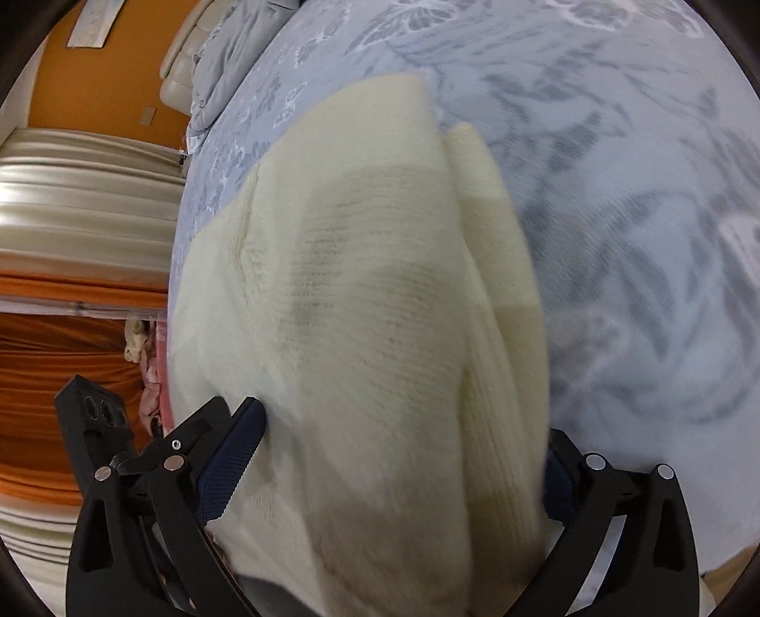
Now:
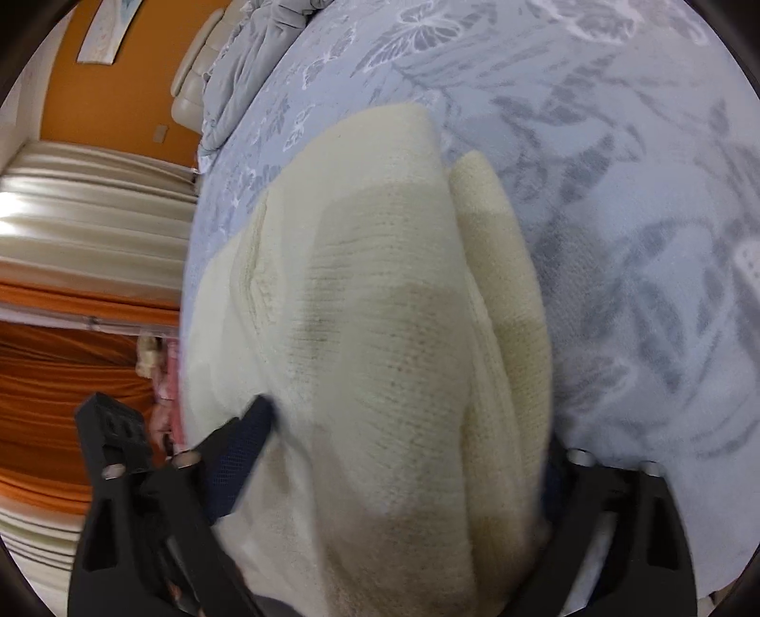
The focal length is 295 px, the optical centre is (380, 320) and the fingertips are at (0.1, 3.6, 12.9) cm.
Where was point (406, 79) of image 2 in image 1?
[399, 58]
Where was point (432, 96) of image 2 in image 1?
[425, 73]
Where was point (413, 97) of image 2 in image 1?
[406, 72]
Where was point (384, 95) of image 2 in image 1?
[376, 72]
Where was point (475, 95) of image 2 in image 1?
[468, 72]
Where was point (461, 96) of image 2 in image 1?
[453, 73]
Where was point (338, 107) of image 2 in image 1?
[330, 84]
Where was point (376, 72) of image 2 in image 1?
[369, 51]
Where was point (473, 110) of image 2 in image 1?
[465, 86]
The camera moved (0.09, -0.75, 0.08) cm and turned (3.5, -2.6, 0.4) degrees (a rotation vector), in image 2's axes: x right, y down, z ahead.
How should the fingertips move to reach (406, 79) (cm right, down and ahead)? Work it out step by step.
Same point in image 1: (399, 58)
Lens distortion: too large to triangulate
Estimated depth ≈ 15.2 cm
Right of the camera ≈ 1.8 cm
Down from the camera ≈ -16.5 cm
Offset = (right, down, depth) − fingertips = (1.8, -16.5, 15.2) − (0.1, 3.6, 12.9) = (1.7, -20.1, 2.3) cm
Between the fingers? no
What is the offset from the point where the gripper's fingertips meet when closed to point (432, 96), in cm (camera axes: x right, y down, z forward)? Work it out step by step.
Same point in image 1: (425, 73)
Lens distortion: too large to triangulate
Estimated depth ≈ 13.3 cm
Right of the camera ≈ 3.0 cm
Down from the camera ≈ -13.0 cm
Offset = (right, down, depth) − fingertips = (3.0, -13.0, 13.3) − (0.1, 3.6, 12.9) = (2.9, -16.6, 0.4) cm
Between the fingers? no
